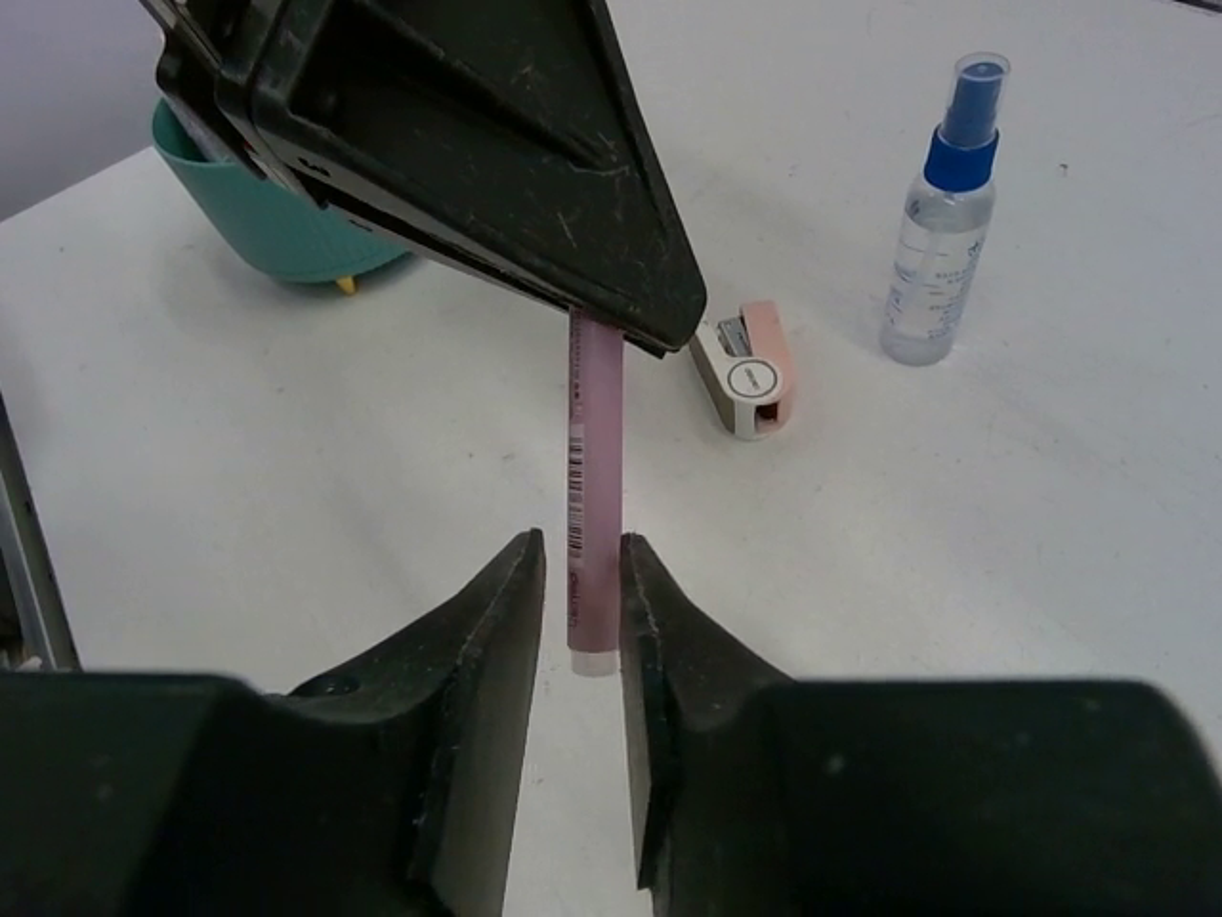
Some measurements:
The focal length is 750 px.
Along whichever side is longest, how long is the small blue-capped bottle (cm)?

It's about 12.6 cm long.

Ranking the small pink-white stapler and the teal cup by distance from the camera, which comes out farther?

My answer is the teal cup.

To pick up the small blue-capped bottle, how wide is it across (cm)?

Looks like 3.1 cm.

